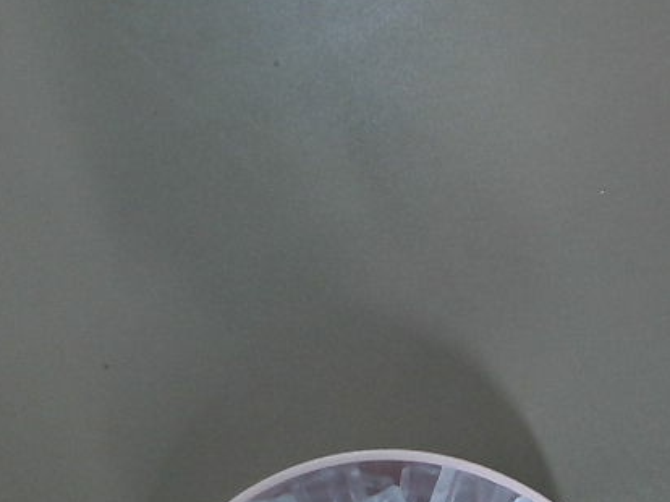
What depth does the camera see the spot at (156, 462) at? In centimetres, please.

Roughly 37.5 centimetres.

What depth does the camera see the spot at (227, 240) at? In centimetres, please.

Roughly 37.8 centimetres.

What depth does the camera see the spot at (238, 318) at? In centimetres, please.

Roughly 37.4 centimetres.

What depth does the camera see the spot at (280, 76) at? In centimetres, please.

Roughly 38.0 centimetres.

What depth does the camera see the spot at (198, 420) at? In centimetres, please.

Roughly 37.3 centimetres.

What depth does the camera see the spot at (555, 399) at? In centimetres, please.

Roughly 34.4 centimetres.

